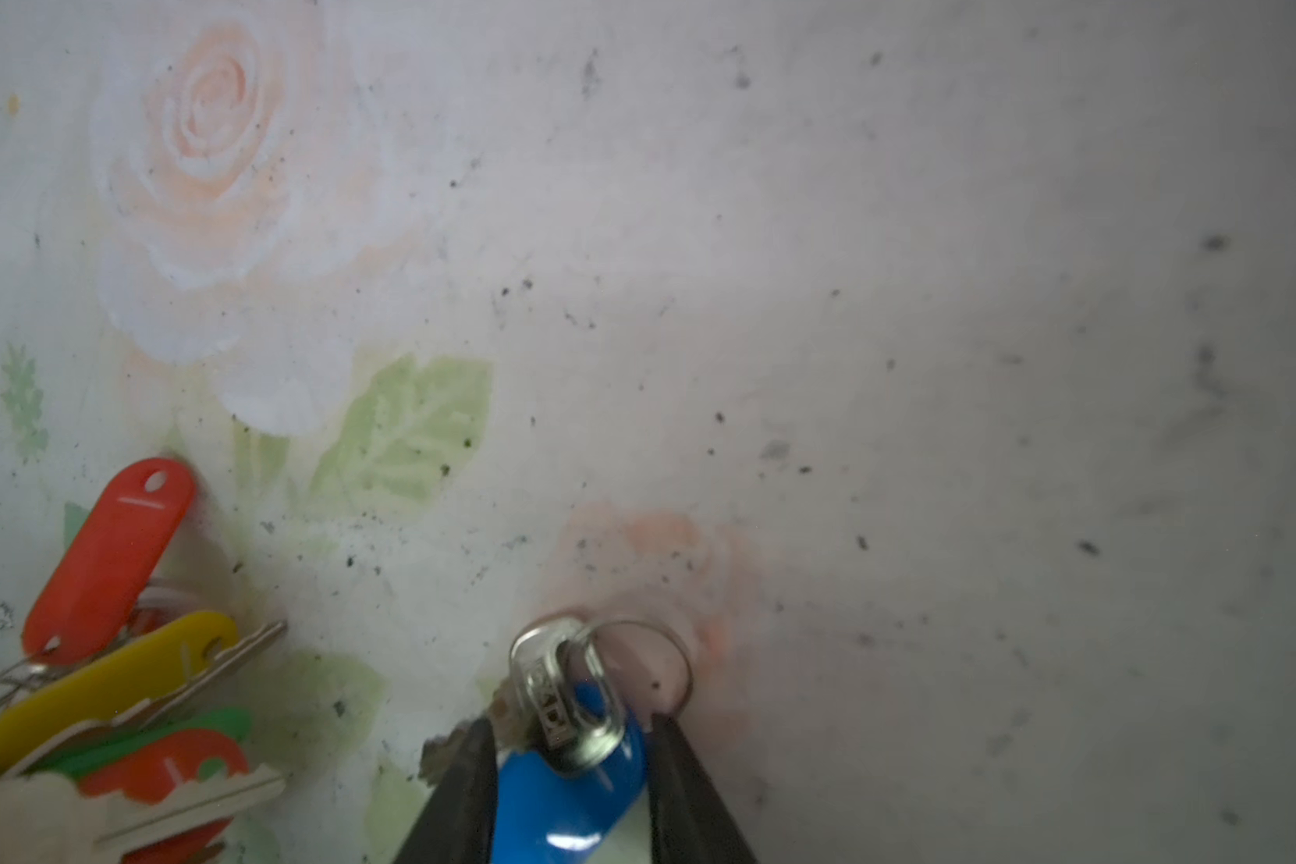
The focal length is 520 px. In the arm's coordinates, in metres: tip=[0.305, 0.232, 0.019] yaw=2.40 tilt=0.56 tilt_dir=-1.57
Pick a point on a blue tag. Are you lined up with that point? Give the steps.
Blue tag: pixel (557, 815)
Where the gripper would land: (570, 740)
Error right in the picture: about -0.001 m
Error up in the picture: about -0.012 m
Picture right, in the arm's axes = (cos(yaw), sin(yaw)) = (cos(2.40), sin(2.40)) = (-0.737, 0.675)
Picture up, in the arm's axes = (-sin(yaw), cos(yaw)) = (-0.675, -0.737)
Move = error right * picture right + error up * picture up = -0.001 * (-0.737, 0.675) + (-0.012) * (-0.675, -0.737) = (0.009, 0.008) m
Goal = tip + move = (0.305, 0.232) + (0.009, 0.008) = (0.314, 0.240) m
Distance to move = sqrt(0.009^2 + 0.008^2) = 0.012 m
Lined up (within 0.02 m)? 0.012 < 0.02, so yes
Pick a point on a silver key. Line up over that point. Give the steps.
Silver key: pixel (58, 837)
Where the gripper would land: (570, 740)
Error right in the picture: about -0.084 m
Error up in the picture: about -0.015 m
Picture right, in the arm's axes = (cos(yaw), sin(yaw)) = (cos(2.40), sin(2.40)) = (-0.737, 0.675)
Picture up, in the arm's axes = (-sin(yaw), cos(yaw)) = (-0.675, -0.737)
Move = error right * picture right + error up * picture up = -0.084 * (-0.737, 0.675) + (-0.015) * (-0.675, -0.737) = (0.072, -0.046) m
Goal = tip + move = (0.305, 0.232) + (0.072, -0.046) = (0.377, 0.186) m
Distance to move = sqrt(0.072^2 + (-0.046)^2) = 0.085 m
Lined up before moving (within 0.02 m)? 0.085 >= 0.02, so no
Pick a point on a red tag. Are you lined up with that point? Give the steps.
Red tag: pixel (79, 616)
Where the gripper would land: (570, 740)
Error right in the picture: about -0.116 m
Error up in the picture: about 0.011 m
Picture right, in the arm's axes = (cos(yaw), sin(yaw)) = (cos(2.40), sin(2.40)) = (-0.737, 0.675)
Picture up, in the arm's axes = (-sin(yaw), cos(yaw)) = (-0.675, -0.737)
Move = error right * picture right + error up * picture up = -0.116 * (-0.737, 0.675) + 0.011 * (-0.675, -0.737) = (0.078, -0.086) m
Goal = tip + move = (0.305, 0.232) + (0.078, -0.086) = (0.383, 0.146) m
Distance to move = sqrt(0.078^2 + (-0.086)^2) = 0.116 m
Lined up (within 0.02 m)? 0.116 >= 0.02, so no
